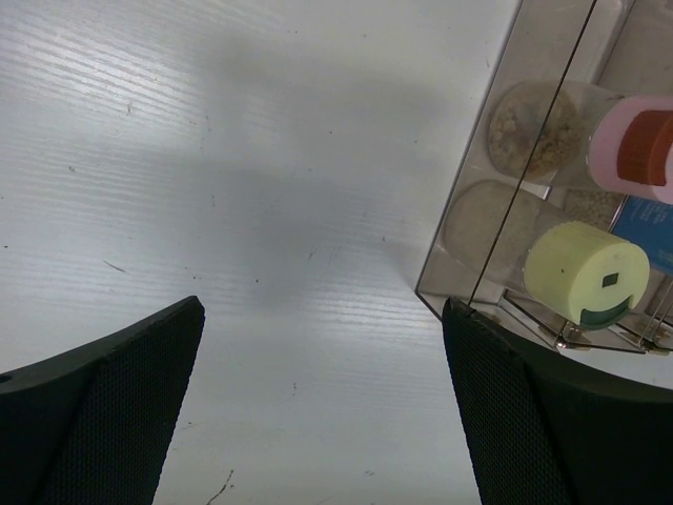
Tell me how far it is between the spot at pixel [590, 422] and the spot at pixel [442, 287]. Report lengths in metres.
around 0.246 metres
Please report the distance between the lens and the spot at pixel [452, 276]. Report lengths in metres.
around 0.302 metres
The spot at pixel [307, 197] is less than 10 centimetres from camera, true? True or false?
false
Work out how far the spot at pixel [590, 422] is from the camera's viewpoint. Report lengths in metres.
around 0.060 metres
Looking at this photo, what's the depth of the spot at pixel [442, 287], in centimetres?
around 30.3 centimetres
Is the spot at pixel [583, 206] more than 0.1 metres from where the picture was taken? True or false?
true
